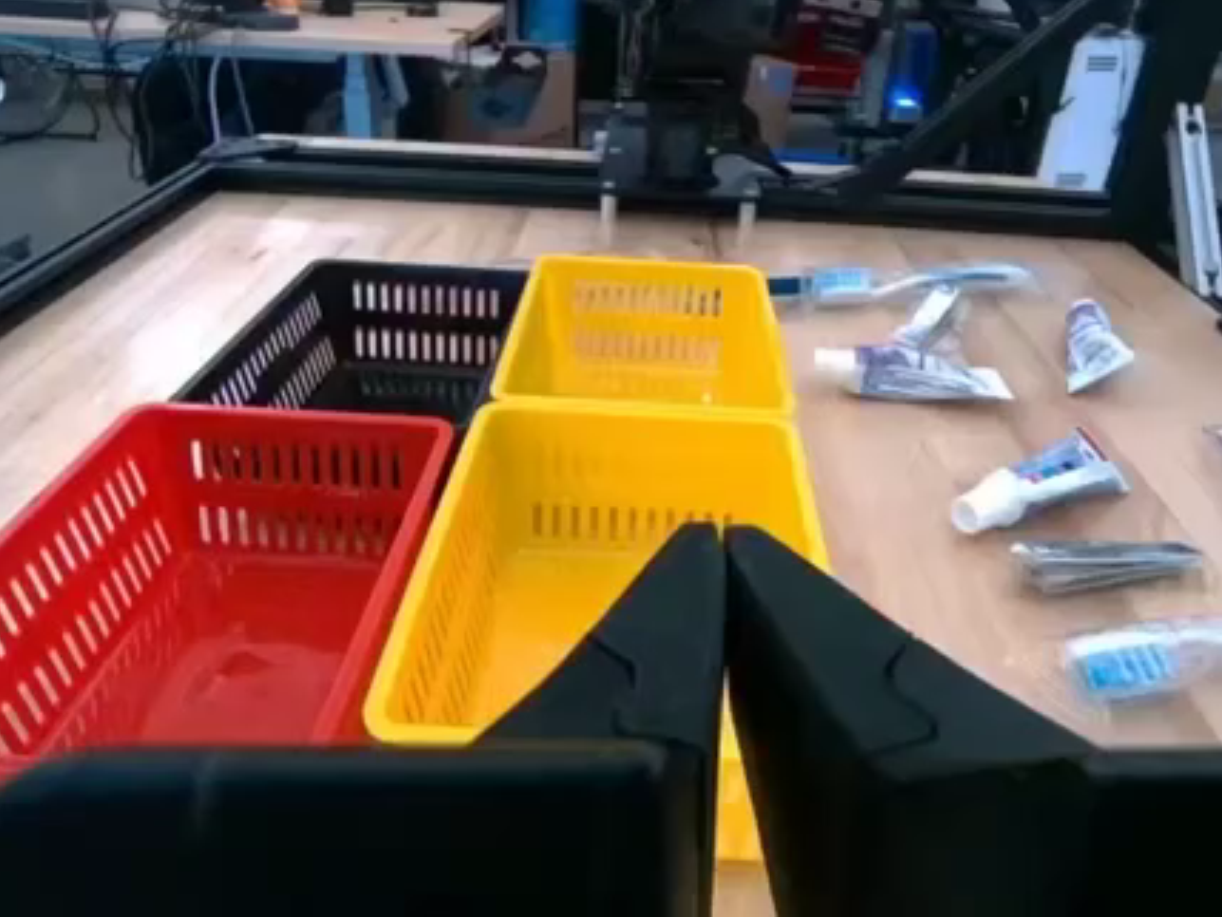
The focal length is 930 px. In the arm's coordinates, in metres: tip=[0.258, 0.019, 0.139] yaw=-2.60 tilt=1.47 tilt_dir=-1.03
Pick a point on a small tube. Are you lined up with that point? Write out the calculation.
Small tube: at (1066, 474)
Going straight down, the gripper lands: below the picture
Offset right in the picture ≈ 0.173 m
Offset up in the picture ≈ 0.247 m
Picture right, in the arm's axes = (cos(yaw), sin(yaw)) = (cos(-2.60), sin(-2.60)) = (-0.857, -0.516)
Picture up, in the arm's axes = (-sin(yaw), cos(yaw)) = (0.516, -0.857)
Move = offset right · picture right + offset up · picture up = 0.173 · (-0.857, -0.516) + 0.247 · (0.516, -0.857) = (-0.021, -0.301) m
New position = tip + move = (0.258, 0.019) + (-0.021, -0.301) = (0.237, -0.282) m
Distance to move = √((-0.021)² + (-0.301)²) = 0.302 m
Lined up (within 0.02 m)? 0.302 ≥ 0.02, so no
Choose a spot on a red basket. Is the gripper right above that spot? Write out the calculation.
Red basket: at (166, 616)
Going straight down, the gripper lands: below the picture
Offset right in the picture ≈ -0.162 m
Offset up in the picture ≈ 0.155 m
Picture right, in the arm's axes = (cos(yaw), sin(yaw)) = (cos(-2.60), sin(-2.60)) = (-0.857, -0.516)
Picture up, in the arm's axes = (-sin(yaw), cos(yaw)) = (0.516, -0.857)
Move = offset right · picture right + offset up · picture up = -0.162 · (-0.857, -0.516) + 0.155 · (0.516, -0.857) = (0.219, -0.049) m
New position = tip + move = (0.258, 0.019) + (0.219, -0.049) = (0.477, -0.030) m
Distance to move = √(0.219² + (-0.049)²) = 0.224 m
Lined up (within 0.02 m)? 0.224 ≥ 0.02, so no
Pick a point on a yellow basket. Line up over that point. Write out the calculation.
Yellow basket: at (585, 477)
Going straight down, the gripper lands: below the picture
Offset right in the picture ≈ -0.026 m
Offset up in the picture ≈ 0.206 m
Picture right, in the arm's axes = (cos(yaw), sin(yaw)) = (cos(-2.60), sin(-2.60)) = (-0.857, -0.516)
Picture up, in the arm's axes = (-sin(yaw), cos(yaw)) = (0.516, -0.857)
Move = offset right · picture right + offset up · picture up = -0.026 · (-0.857, -0.516) + 0.206 · (0.516, -0.857) = (0.129, -0.163) m
New position = tip + move = (0.258, 0.019) + (0.129, -0.163) = (0.387, -0.144) m
Distance to move = √(0.129² + (-0.163)²) = 0.208 m
Lined up already (within 0.02 m)? 0.208 ≥ 0.02, so no
